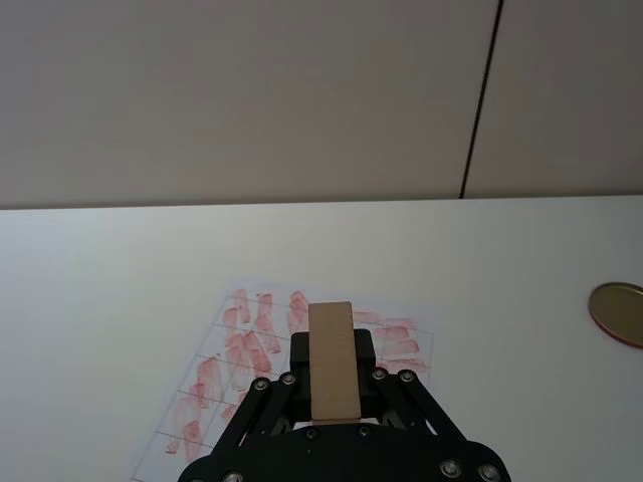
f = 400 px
The depth of the spot at x=517, y=347 minus the depth of the spot at x=601, y=440 comes out to 0.049 m.
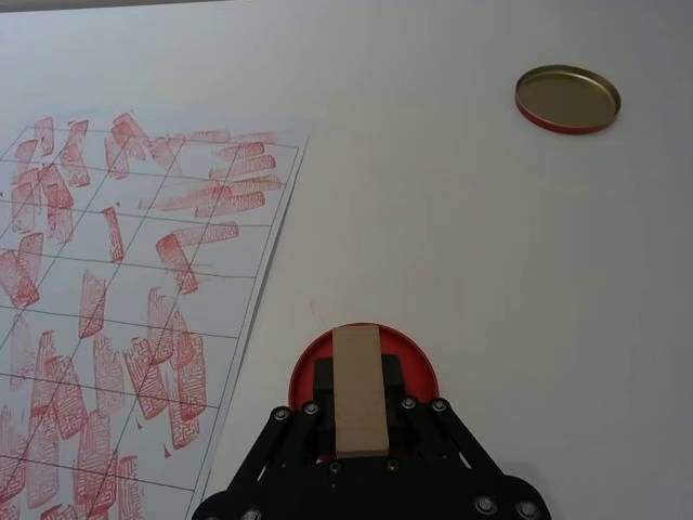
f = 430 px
The depth of the brass-coloured round disc at x=569, y=98 minus the depth of the white table at x=466, y=217 comes out to 0.041 m.
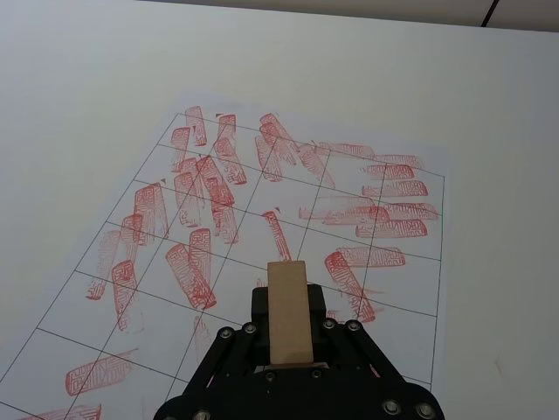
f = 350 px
The depth of the spot at x=481, y=262 minus the depth of the stamp at x=288, y=311 comes out to 0.045 m.
